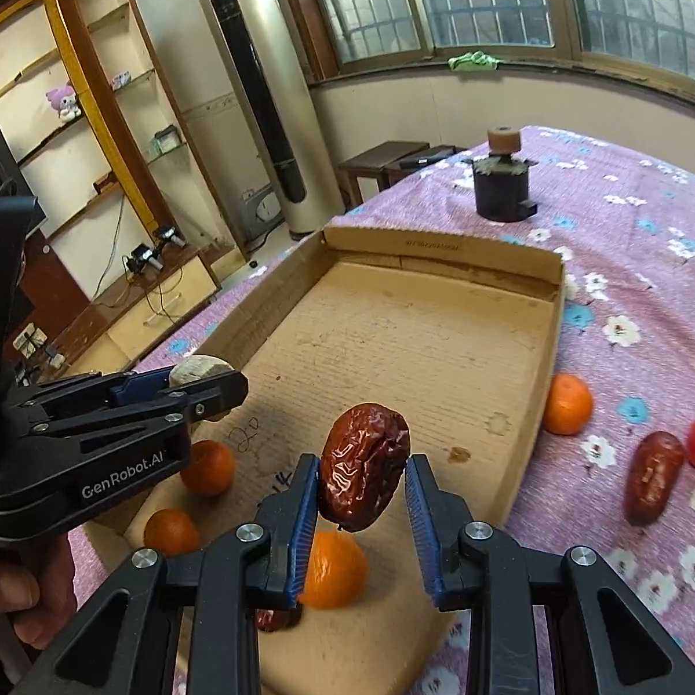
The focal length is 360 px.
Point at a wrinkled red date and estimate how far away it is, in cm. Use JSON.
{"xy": [366, 453], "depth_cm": 11.2}
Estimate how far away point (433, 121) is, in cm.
126.3
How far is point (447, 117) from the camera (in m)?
1.202
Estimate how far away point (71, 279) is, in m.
1.409
